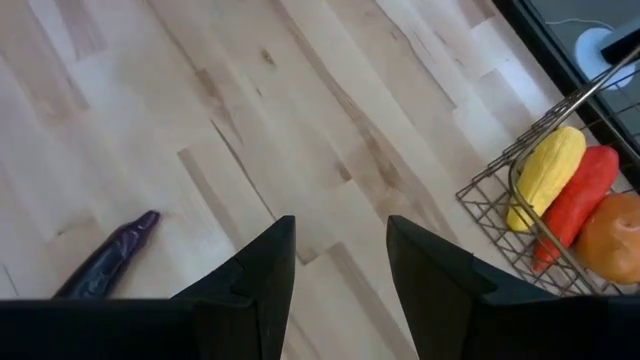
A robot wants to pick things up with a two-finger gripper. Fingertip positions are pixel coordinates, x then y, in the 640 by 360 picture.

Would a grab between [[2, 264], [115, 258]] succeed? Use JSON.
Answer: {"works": false, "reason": "finger_hits_object"}

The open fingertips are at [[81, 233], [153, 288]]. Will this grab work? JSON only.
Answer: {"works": true}

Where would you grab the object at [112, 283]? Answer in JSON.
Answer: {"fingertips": [[96, 237], [146, 273]]}

